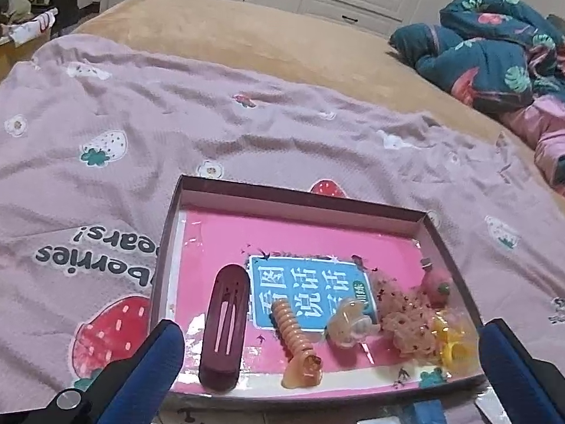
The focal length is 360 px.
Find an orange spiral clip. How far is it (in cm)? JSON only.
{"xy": [295, 342], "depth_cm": 28.0}
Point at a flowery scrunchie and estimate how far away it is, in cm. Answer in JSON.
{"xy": [410, 325], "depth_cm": 30.4}
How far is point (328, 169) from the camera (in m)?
0.501
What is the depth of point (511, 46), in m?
1.103
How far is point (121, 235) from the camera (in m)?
0.301
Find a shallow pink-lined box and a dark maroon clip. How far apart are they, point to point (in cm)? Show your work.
Shallow pink-lined box: pixel (298, 198), depth: about 40.2 cm
Dark maroon clip: pixel (225, 328), depth: about 27.5 cm
Offset across the image: about 12.2 cm
Depth offset = 40.2 - 27.5 = 12.7 cm
Distance = sqrt(offset across the image^2 + depth offset^2) = sqrt(12.2^2 + 12.7^2) = 17.6 cm
